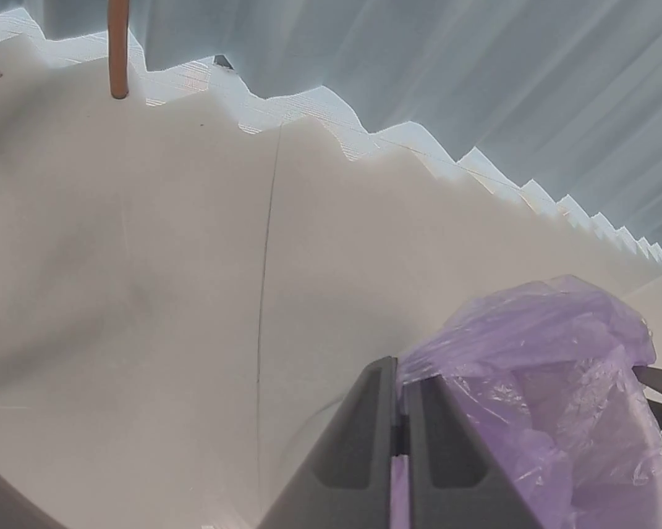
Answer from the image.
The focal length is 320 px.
Prompt: Estimate how far from the lens the surface at (147,28) is. (Unit: meters) Answer in JSON.
Response: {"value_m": 0.360}

Prompt: How far is the surface at (289,379) from me, looking through this camera (meters)? Answer in JSON.
Response: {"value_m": 0.333}

Prompt: The surface at (476,95) or the surface at (244,315): which one is farther away from the camera? Answer in JSON.
Response: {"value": "surface at (476,95)"}

Prompt: distance from camera to the surface at (258,50) (meters)? Answer in JSON.
Response: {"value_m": 0.416}

